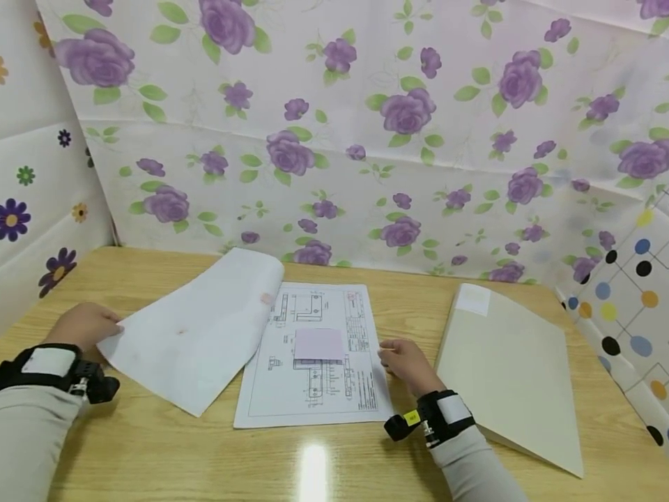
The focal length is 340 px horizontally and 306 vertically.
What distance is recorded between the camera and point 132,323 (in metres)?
0.566

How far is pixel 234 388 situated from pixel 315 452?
0.490ft

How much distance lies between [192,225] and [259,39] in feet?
1.259

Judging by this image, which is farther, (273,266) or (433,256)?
(433,256)

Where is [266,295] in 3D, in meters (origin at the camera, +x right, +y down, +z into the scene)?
(-0.117, 0.087, 0.620)

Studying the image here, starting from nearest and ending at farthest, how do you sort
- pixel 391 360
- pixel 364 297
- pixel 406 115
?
pixel 391 360 → pixel 406 115 → pixel 364 297

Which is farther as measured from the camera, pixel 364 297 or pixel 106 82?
pixel 364 297

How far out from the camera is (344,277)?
74.4 cm

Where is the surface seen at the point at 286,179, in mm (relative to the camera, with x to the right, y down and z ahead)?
(-84, -144, 638)

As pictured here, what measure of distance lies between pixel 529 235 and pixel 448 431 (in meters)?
0.504

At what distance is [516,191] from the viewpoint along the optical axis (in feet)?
2.108

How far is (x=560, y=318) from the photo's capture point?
27.78 inches

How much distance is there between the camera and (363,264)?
0.767 metres

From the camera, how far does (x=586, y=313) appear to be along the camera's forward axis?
0.663m

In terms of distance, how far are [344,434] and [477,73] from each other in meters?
0.619

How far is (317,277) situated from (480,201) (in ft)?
1.241

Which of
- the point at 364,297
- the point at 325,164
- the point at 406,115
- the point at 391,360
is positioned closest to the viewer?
the point at 391,360

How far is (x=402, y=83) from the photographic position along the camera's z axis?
1.702ft

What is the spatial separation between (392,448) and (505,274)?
512 millimetres

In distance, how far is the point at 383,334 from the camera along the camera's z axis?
612 millimetres

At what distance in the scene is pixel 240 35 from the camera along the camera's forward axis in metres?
0.511

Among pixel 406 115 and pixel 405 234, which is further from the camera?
pixel 405 234

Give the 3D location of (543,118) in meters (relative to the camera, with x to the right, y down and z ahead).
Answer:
(0.365, -0.259, 0.560)
